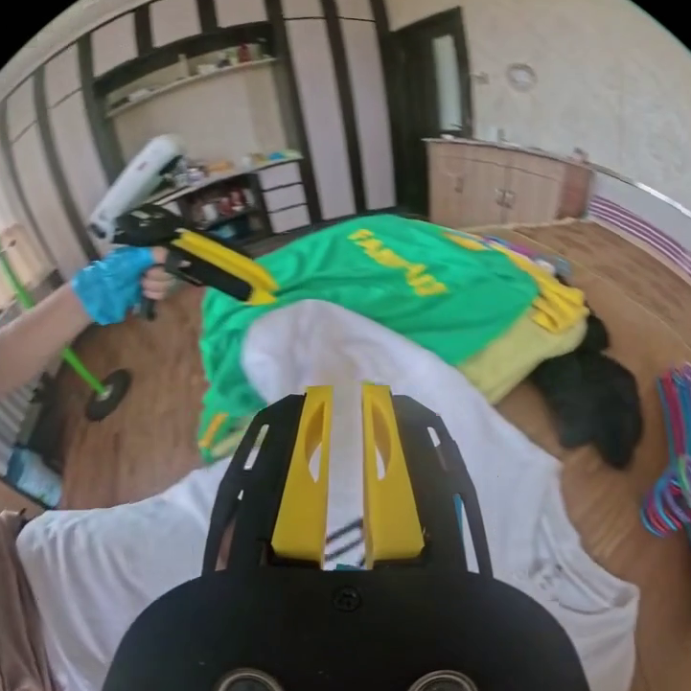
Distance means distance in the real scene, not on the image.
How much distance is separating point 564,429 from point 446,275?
47.7 cm

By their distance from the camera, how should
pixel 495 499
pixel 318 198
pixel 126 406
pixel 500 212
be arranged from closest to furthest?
pixel 495 499 < pixel 126 406 < pixel 500 212 < pixel 318 198

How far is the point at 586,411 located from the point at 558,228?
1706 mm

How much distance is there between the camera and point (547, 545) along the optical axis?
252 mm

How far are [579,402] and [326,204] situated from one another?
158.28 inches

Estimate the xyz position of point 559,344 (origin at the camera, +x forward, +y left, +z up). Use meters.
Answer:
(0.432, -0.419, 0.019)

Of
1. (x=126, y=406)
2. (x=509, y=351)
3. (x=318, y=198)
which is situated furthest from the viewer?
(x=318, y=198)

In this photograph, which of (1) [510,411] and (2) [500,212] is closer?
(1) [510,411]

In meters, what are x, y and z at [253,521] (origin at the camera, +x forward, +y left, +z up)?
(0.057, 0.025, -0.045)

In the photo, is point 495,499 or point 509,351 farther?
point 509,351

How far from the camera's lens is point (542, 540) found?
26.1 cm

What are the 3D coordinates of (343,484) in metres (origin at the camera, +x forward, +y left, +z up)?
(0.344, 0.003, -0.195)

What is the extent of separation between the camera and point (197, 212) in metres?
3.255

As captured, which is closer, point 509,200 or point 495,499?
point 495,499

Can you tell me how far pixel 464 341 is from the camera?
0.444m

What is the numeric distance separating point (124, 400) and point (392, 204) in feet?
14.367

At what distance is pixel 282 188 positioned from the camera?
333.0 centimetres

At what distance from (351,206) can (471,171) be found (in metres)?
2.078

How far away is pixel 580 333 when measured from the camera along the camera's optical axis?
0.449m

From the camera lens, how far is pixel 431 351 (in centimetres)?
42.9

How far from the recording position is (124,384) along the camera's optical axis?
188.2cm

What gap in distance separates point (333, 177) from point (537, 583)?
4.278 m

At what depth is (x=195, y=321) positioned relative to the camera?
248.7 centimetres
